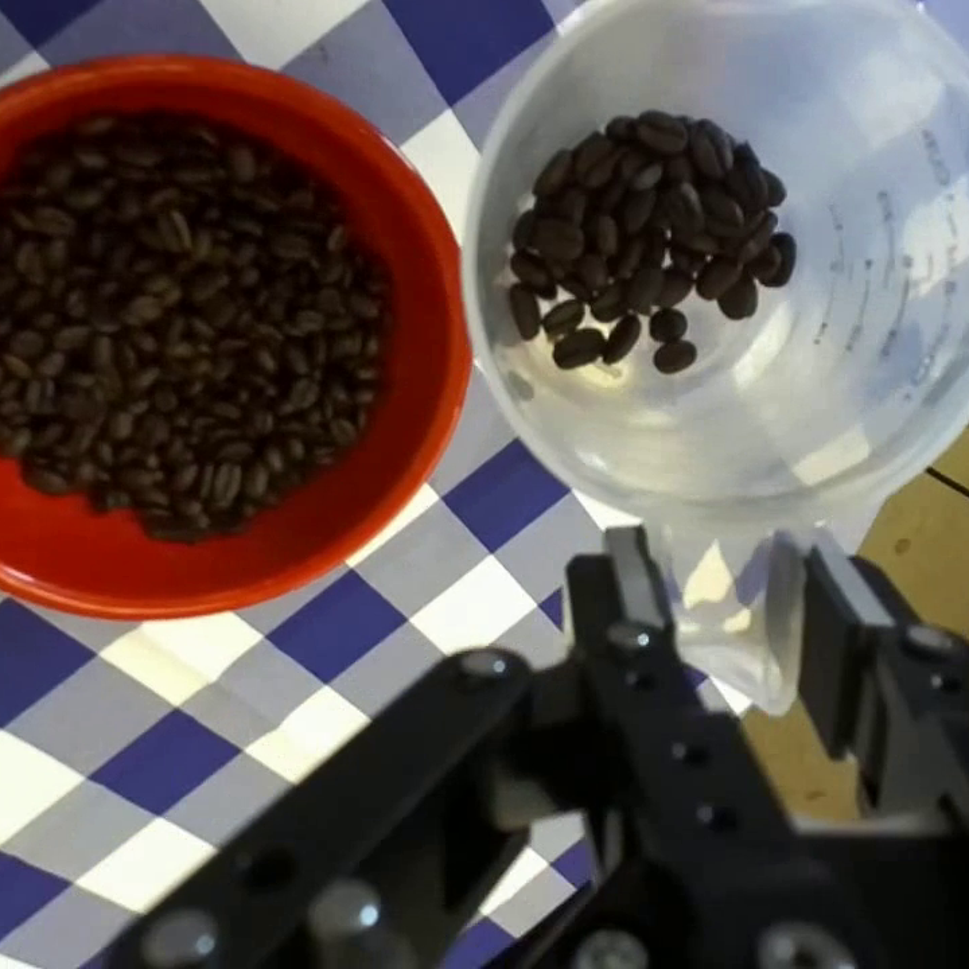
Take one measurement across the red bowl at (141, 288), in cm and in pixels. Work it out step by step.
Actual size ~ 15.2 cm
Opposite edges: (112, 59), (184, 617)
Size in pixels = sqrt((184 - 112)**2 + (617 - 59)**2) = 563 px
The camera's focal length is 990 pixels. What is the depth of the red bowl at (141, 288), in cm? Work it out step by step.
Distance = focal length * actual size / size in pixels = 990 * 15.2 / 563 = 26.7 cm
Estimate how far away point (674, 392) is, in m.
0.226
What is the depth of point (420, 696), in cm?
11.6
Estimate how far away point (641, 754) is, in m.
0.099
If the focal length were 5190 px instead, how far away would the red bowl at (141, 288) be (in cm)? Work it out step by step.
Distance = focal length * actual size / size in pixels = 5190 * 15.2 / 563 = 140.1 cm
